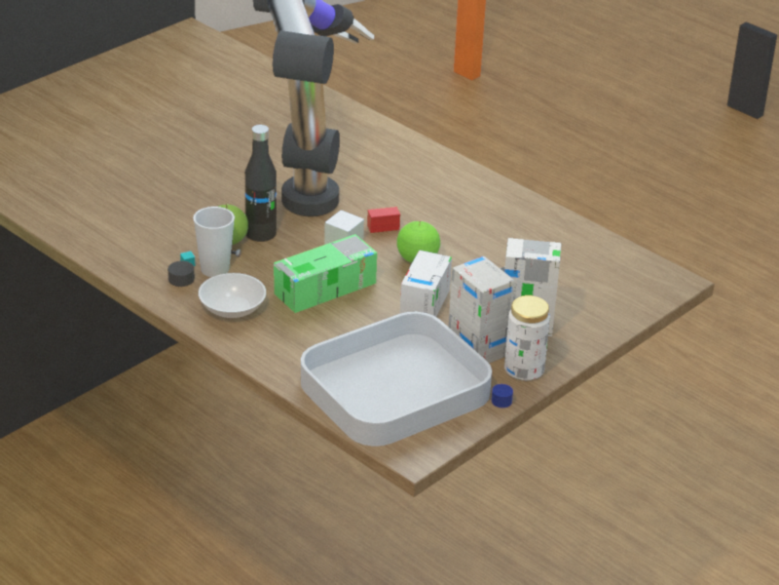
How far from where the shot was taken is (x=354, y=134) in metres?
3.858

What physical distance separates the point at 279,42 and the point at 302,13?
7.22 inches

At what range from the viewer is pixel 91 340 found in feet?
14.740

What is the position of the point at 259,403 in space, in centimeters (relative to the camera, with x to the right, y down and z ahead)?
(-32.3, 27.4, 455.2)

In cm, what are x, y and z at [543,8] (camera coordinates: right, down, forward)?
(53.9, -99.1, 640.4)

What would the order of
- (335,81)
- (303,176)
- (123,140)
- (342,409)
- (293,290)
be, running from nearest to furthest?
(342,409) → (293,290) → (303,176) → (123,140) → (335,81)

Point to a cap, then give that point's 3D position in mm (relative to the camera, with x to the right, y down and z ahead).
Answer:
(501, 396), at (191, 176, 3108)

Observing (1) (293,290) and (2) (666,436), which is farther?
(2) (666,436)

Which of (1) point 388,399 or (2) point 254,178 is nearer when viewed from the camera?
(1) point 388,399

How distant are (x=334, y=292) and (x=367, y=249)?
10.3cm

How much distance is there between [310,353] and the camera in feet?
10.368

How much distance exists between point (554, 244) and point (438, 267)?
8.80 inches

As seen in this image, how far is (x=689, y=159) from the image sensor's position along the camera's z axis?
5594 mm

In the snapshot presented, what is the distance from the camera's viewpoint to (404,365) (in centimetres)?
320.5

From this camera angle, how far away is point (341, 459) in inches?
172.69

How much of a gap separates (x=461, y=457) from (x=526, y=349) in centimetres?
23.9

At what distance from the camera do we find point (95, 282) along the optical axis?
3410 mm

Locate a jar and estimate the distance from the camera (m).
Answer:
(527, 337), 3.126 m

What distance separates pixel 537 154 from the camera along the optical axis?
18.327 ft
